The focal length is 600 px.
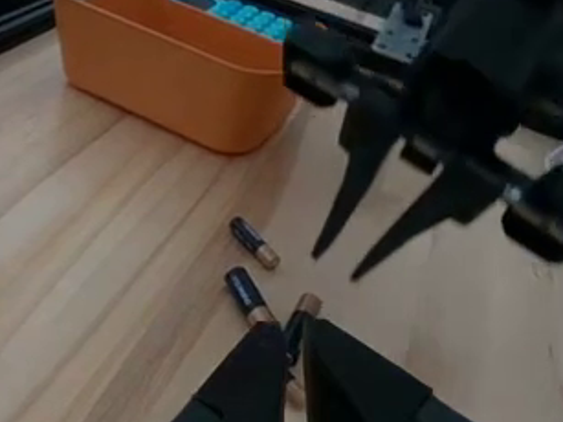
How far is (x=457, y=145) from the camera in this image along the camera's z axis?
0.994 ft

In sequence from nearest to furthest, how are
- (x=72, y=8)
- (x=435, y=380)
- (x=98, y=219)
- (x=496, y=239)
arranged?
(x=435, y=380) → (x=98, y=219) → (x=72, y=8) → (x=496, y=239)

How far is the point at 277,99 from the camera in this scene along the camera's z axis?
0.446 meters

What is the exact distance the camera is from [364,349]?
0.092 m

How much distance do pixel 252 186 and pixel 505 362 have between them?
206 mm

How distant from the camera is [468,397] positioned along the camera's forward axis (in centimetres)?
33.7

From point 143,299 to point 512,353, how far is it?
0.749 feet

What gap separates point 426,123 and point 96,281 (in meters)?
0.197

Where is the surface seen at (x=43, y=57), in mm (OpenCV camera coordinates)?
(-209, -134, 511)

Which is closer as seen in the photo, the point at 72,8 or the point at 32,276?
the point at 32,276

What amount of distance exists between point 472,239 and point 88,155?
0.955 feet

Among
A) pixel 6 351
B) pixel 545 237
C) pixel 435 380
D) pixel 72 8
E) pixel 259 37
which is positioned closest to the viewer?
pixel 6 351

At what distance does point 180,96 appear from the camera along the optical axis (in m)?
0.441

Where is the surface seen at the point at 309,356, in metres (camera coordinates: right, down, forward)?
(0.004, 0.024, 0.096)

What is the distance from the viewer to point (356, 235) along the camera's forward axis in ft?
1.400

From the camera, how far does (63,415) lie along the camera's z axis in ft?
0.855

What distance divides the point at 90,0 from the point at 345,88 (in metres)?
0.297

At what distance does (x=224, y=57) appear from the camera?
0.550 metres

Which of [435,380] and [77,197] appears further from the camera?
[77,197]

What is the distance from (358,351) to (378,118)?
8.77 inches

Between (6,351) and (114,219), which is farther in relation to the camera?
(114,219)

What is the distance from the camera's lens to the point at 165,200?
401 millimetres

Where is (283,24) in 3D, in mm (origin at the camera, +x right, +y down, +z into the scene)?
(0, -193, 633)
